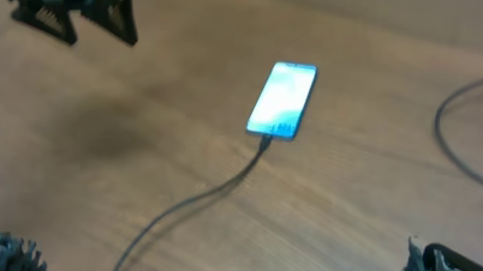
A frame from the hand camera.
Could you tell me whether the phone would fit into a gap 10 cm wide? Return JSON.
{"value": true}
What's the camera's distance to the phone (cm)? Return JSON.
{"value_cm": 60.5}
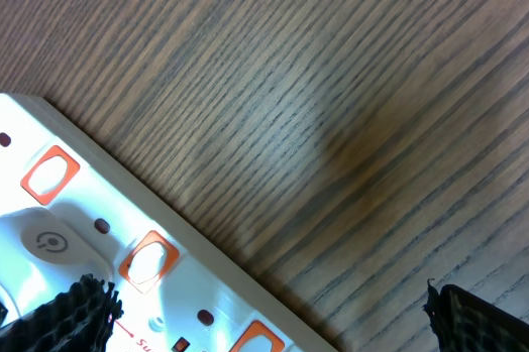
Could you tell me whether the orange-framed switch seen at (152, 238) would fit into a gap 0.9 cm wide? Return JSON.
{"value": false}
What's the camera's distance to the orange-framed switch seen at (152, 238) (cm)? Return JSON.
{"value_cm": 13.0}
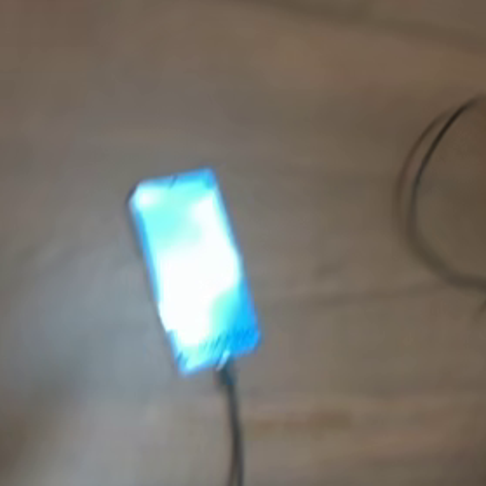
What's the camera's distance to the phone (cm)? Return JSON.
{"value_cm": 47.8}
